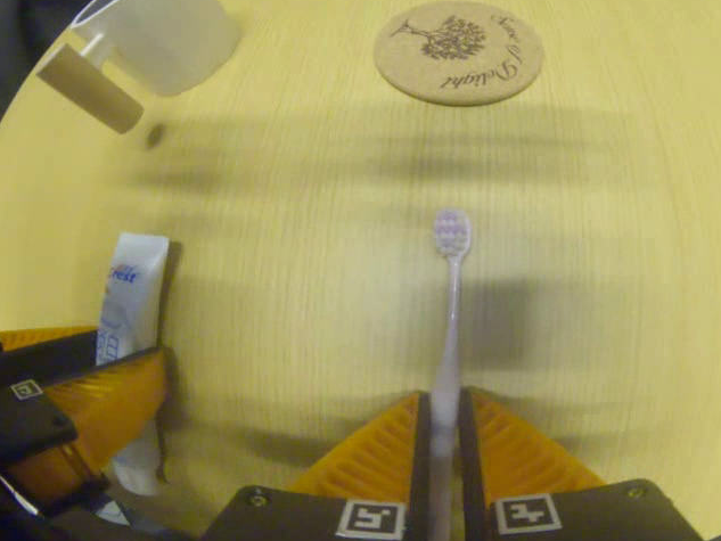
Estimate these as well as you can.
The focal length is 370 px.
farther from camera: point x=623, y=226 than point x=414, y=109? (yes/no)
no
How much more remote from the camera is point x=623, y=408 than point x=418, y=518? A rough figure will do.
about 0.04 m
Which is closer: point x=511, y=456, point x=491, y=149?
point x=511, y=456
